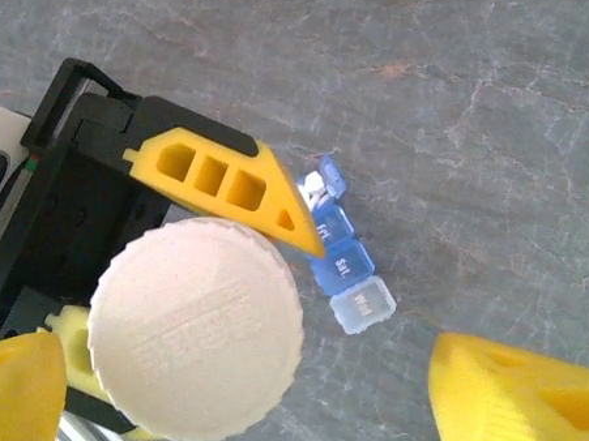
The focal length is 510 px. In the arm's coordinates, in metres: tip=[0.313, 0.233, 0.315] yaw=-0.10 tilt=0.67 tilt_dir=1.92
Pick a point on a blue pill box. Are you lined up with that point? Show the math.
Blue pill box: at (345, 258)
Going straight down, the gripper lands at: (261, 348)
Error right in the picture ≈ -0.022 m (as if seen from straight overhead; perspective puts the point's pixel right of the landing spot)
Error up in the picture ≈ 0.007 m
Picture right, in the arm's axes = (cos(yaw), sin(yaw)) = (cos(-0.10), sin(-0.10)) = (0.995, -0.100)
Picture up, in the arm's axes = (-sin(yaw), cos(yaw)) = (0.100, 0.995)
Move = error right × picture right + error up × picture up = -0.022 × (0.995, -0.100) + 0.007 × (0.100, 0.995) = (-0.021, 0.009) m
Goal = tip + move = (0.313, 0.233) + (-0.021, 0.009) = (0.292, 0.242) m
Length of the move = √((-0.021)² + 0.009²) = 0.023 m
Lined up (within 0.02 m)? 0.023 ≥ 0.02, so no
